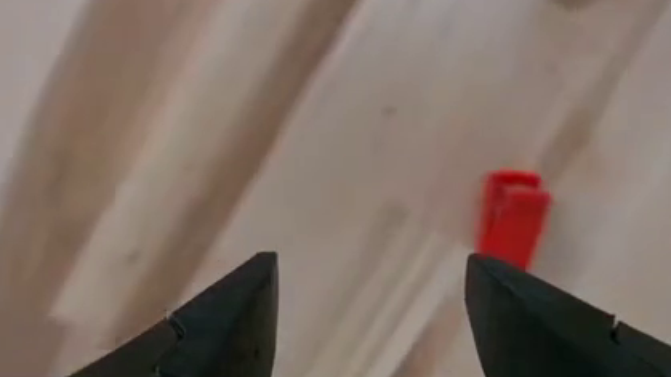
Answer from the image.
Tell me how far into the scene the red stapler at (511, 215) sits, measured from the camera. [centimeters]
18.6 cm from the camera.
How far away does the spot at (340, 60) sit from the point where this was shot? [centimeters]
That's 19.5 cm.
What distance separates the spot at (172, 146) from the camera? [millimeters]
It's roughly 198 mm from the lens.
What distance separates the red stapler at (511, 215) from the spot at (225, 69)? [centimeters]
I'd say 11.8 cm.
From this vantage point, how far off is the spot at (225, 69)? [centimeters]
Somewhere near 19.4 cm.
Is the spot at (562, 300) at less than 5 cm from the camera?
no
